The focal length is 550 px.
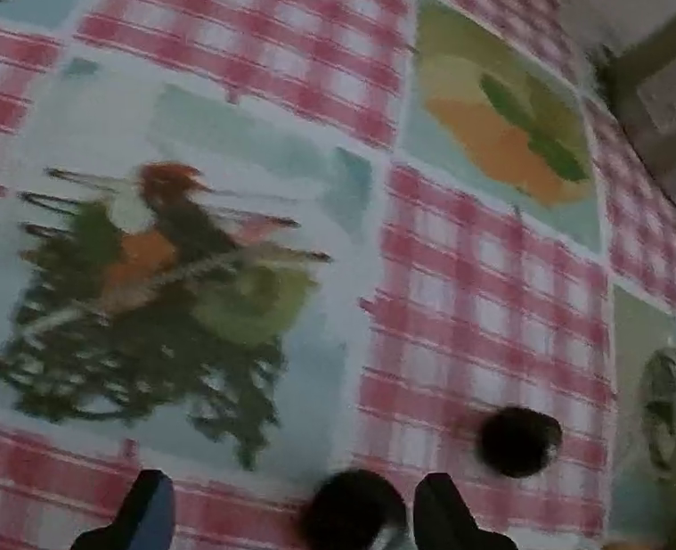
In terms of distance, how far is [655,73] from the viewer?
28.2cm

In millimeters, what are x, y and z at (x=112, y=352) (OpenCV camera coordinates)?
(-59, 20, 134)

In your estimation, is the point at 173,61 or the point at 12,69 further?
the point at 173,61

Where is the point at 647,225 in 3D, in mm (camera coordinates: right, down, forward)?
(176, -32, 274)

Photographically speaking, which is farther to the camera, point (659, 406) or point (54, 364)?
point (659, 406)

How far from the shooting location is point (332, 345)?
16.3cm

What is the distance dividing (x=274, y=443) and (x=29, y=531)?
0.07 m

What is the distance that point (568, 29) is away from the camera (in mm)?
327

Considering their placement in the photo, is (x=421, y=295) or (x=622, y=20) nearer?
(x=421, y=295)

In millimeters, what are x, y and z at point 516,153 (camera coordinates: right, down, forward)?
(81, -56, 235)

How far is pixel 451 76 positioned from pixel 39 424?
0.698 feet

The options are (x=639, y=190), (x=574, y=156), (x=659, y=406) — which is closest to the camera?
(x=659, y=406)

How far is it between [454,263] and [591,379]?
3.20 inches

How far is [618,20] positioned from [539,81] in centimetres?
19.1

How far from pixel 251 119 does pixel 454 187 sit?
8.2 centimetres

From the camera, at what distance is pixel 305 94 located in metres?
0.19

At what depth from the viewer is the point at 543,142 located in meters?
0.25

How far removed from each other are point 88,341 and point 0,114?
0.261 feet

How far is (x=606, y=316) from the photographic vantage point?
9.01 inches

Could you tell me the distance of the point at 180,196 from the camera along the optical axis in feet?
0.52

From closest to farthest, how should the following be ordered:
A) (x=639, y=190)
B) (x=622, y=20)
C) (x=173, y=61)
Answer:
(x=173, y=61)
(x=639, y=190)
(x=622, y=20)

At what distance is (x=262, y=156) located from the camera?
17.6 centimetres

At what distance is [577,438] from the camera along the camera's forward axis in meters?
0.20
